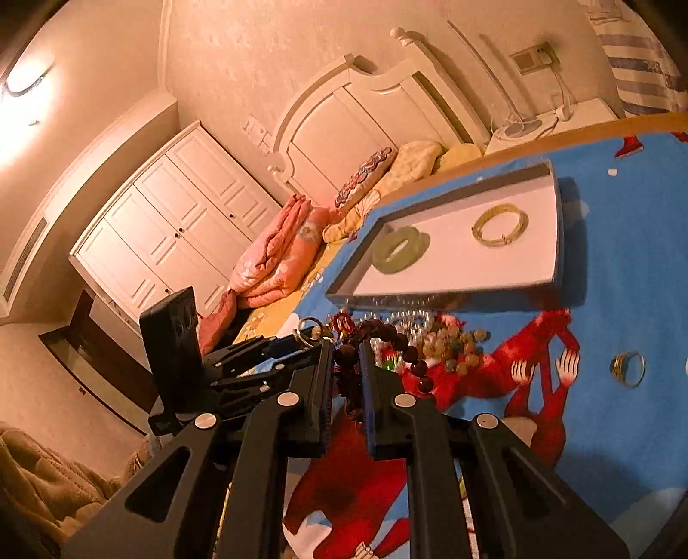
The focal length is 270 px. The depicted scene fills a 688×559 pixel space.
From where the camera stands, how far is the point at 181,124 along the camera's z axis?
2142 mm

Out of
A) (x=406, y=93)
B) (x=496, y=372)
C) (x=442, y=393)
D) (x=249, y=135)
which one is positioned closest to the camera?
(x=496, y=372)

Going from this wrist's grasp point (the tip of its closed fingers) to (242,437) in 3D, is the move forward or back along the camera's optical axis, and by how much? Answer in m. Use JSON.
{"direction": "back", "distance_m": 0.067}

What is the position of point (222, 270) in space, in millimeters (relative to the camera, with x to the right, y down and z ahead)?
(-1094, -125, 2161)

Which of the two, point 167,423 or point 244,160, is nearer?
point 167,423

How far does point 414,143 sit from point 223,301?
1369 mm

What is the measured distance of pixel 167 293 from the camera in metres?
1.915

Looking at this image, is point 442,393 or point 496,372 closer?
point 496,372

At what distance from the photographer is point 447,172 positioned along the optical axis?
0.454 m

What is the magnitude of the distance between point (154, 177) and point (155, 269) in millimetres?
849

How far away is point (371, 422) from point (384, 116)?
128.5 cm

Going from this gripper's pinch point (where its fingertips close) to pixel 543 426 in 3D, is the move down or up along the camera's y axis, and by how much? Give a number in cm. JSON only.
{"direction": "down", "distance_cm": 4.5}

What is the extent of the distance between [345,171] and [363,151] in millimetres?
238

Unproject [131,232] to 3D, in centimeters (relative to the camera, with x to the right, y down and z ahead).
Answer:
(-187.7, -45.4, 172.3)

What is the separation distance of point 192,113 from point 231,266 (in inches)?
64.08

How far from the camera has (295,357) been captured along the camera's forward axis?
210 millimetres

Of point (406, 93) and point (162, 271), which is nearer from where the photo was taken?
point (406, 93)

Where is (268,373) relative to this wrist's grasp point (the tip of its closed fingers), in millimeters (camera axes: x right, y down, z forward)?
(-62, 33, 65)

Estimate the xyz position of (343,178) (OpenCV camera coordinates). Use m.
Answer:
(-0.014, -0.673, 1.583)

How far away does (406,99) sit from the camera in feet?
2.964

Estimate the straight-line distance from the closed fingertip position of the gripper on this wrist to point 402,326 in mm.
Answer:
125

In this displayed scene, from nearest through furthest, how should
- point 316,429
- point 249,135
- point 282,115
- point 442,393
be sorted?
point 316,429
point 442,393
point 282,115
point 249,135

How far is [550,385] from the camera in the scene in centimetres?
11.8

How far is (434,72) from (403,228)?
0.835 m

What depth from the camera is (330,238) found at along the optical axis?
4.097ft

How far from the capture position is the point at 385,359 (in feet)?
0.787

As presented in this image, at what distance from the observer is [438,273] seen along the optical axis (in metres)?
0.274
